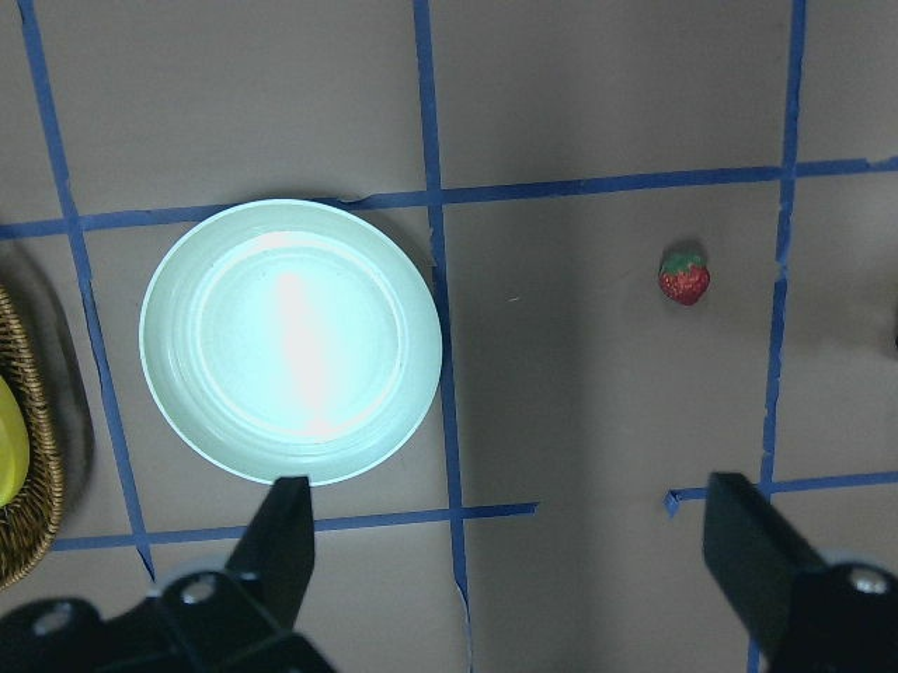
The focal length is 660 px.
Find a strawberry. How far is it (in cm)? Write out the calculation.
Location: (684, 279)
Edge pixels: (673, 299), (695, 254)
Apparent size = √((695 − 673)² + (299 − 254)²) = 50 px
True size ≈ 3.3 cm
Distance = focal length × true size ÷ apparent size = 660 × 3.3 ÷ 50 = 43.6 cm
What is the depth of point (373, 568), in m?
0.509
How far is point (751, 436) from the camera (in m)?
0.493
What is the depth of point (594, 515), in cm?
50.4
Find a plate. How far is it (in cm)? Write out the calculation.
Location: (291, 344)
Edge pixels: (139, 333), (441, 349)
Apparent size = √((441 − 139)² + (349 − 333)²) = 302 px
True size ≈ 19.8 cm
Distance = focal length × true size ÷ apparent size = 660 × 19.8 ÷ 302 = 43.3 cm
